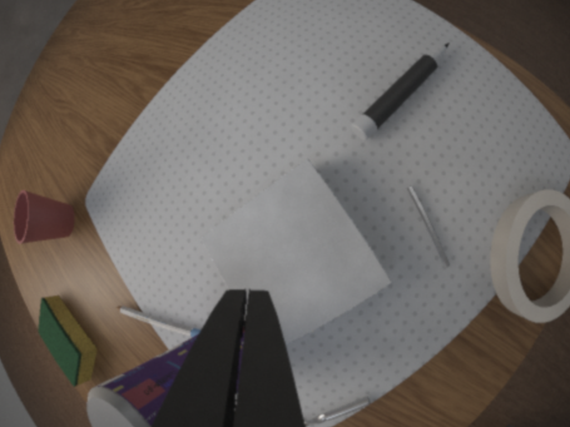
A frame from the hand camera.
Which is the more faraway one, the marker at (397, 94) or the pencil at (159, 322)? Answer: The pencil, by depth.
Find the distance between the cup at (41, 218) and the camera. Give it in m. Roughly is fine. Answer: 0.22 meters or so.
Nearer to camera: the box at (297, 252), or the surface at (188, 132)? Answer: Closer: the box at (297, 252)
